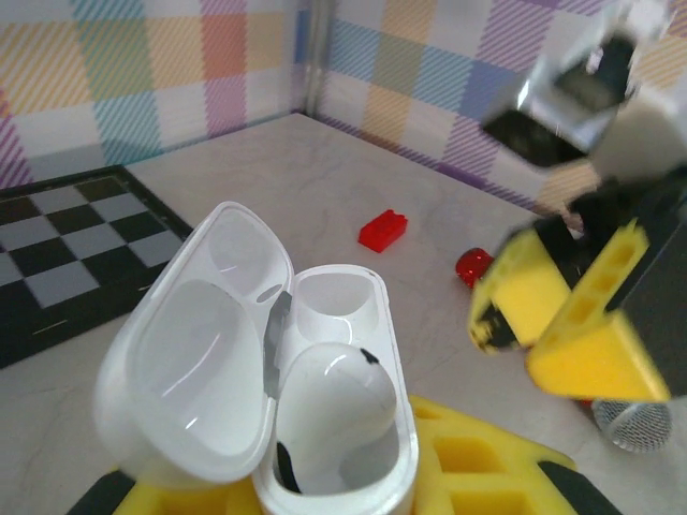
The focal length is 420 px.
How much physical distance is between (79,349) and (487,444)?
346 mm

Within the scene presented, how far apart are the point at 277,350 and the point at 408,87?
75.7cm

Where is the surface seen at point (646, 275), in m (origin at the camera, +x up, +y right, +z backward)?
(-0.005, 0.095, -0.128)

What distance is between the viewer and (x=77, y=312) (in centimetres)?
32.3

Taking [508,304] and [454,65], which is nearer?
[508,304]

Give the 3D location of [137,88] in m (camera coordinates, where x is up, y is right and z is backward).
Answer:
(0.225, -0.263, -0.550)

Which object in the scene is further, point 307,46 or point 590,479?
point 307,46

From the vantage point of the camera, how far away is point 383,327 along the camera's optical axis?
7.5cm

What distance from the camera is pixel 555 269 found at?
0.208m

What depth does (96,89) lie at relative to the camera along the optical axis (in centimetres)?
50.7

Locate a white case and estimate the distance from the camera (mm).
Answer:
[355, 496], 50 mm

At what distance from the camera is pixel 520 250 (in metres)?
0.210

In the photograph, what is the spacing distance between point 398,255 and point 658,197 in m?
0.347

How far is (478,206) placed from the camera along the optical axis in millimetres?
618

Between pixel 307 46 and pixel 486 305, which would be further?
pixel 307 46

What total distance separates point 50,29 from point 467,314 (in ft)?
1.739

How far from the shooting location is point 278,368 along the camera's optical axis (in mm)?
67

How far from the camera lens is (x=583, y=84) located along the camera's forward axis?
155mm
